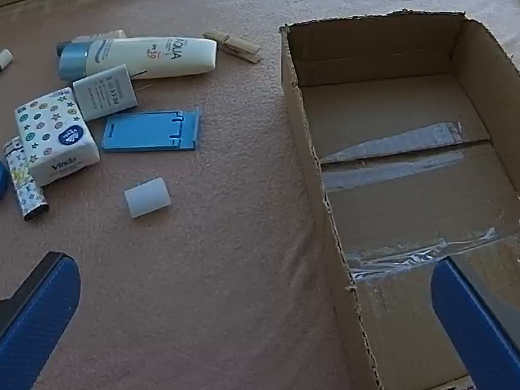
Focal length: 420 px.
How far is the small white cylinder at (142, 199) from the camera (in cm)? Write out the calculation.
True size: about 3.1 cm
Edges: (126, 205), (168, 190)
Size in the image = sqrt((168 - 126)^2 + (205 - 190)^2) = 45 px
Depth = focal length * true size / size in the image = 420 * 3.1 / 45 = 28.9 cm
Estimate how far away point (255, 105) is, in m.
0.340
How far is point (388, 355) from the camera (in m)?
0.210
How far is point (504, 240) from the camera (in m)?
0.244
